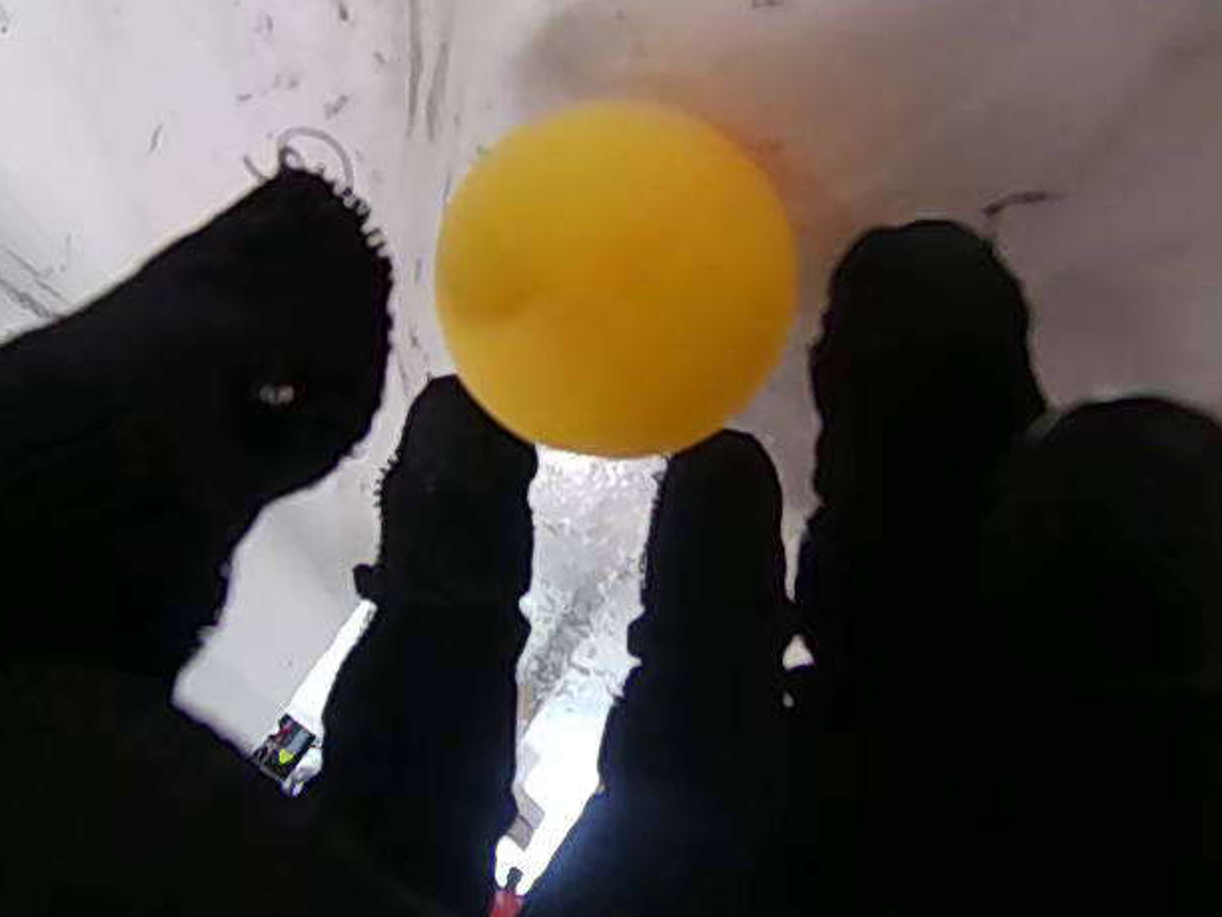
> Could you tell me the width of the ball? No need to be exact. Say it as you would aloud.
Four centimetres.
